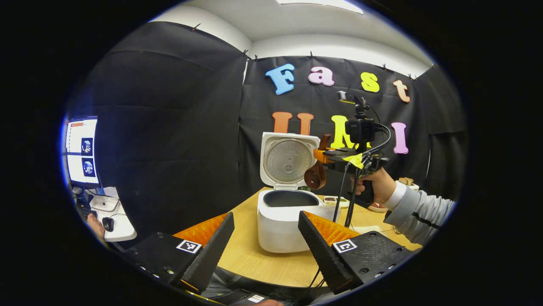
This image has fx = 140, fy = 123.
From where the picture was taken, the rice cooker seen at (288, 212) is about 29.0 centimetres away.
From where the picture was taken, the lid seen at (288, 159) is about 50.6 centimetres away.
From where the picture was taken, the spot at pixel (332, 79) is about 96.9 centimetres away.
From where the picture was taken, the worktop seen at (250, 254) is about 29.3 centimetres away.
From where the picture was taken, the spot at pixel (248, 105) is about 111.1 centimetres away.
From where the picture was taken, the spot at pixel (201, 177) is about 84.1 centimetres away.
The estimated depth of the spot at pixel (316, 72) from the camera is 100.2 centimetres.
